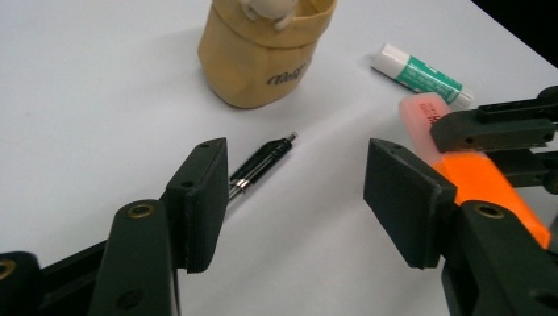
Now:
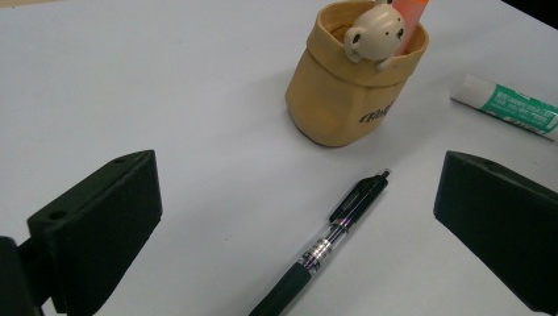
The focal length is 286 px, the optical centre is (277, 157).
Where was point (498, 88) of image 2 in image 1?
[410, 60]
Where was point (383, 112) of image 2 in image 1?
[293, 75]
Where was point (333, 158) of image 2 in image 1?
[244, 120]
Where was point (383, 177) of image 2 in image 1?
[289, 140]
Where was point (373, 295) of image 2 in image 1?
[263, 250]
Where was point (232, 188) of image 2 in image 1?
[130, 147]
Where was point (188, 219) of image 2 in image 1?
[77, 178]
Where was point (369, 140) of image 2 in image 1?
[283, 103]
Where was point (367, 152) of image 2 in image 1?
[280, 115]
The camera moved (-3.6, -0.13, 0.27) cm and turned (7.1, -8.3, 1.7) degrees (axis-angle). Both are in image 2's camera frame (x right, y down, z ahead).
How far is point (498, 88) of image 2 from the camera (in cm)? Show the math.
In image 1: (410, 60)
Lens distortion: small
Corrected for the turn = (410, 60) rotated by (-7.1, 8.3, -1.7) degrees = (456, 87)
Shift in x = 456 − 498 = -42 px
Pixels from centre = 456 − 277 = 179 px
Depth = (focal length × move right − pixels from centre × move ahead) ÷ shift = (286 × (-3.6) − 179 × 0.27) ÷ (-42) = (-1029.6 − 48.33) ÷ (-42) = -1077.93 ÷ (-42) = 25.7 cm
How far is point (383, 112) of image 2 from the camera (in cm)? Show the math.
In image 1: (293, 75)
Lens distortion: small
Corrected for the turn = (293, 75) rotated by (-7.1, 8.3, -1.7) degrees = (332, 110)
Shift in x = 332 − 383 = -51 px
Pixels from centre = 332 − 277 = 55 px
Depth = (focal length × move right − pixels from centre × move ahead) ÷ shift = (286 × (-3.6) − 55 × 0.27) ÷ (-51) = (-1029.6 − 14.85) ÷ (-51) = -1044.45 ÷ (-51) = 20.5 cm
